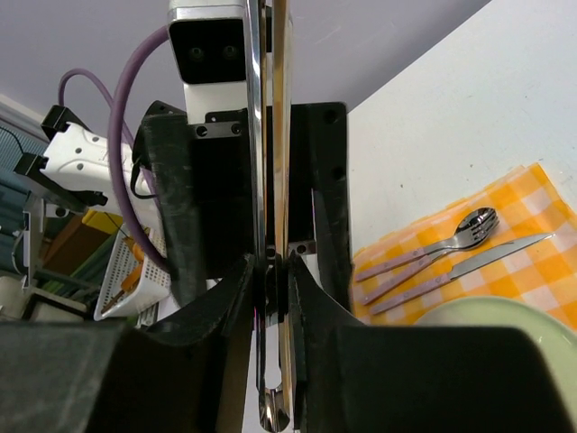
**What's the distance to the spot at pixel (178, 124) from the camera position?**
~7.4 inches

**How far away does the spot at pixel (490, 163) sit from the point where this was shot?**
~18.4 inches

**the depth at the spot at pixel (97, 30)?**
~24.6 inches

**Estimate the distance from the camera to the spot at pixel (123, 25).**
~24.4 inches

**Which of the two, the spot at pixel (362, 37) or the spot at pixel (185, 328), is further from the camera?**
The spot at pixel (362, 37)

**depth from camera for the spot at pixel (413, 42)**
~26.5 inches

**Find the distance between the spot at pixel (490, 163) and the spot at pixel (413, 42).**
~13.3 inches

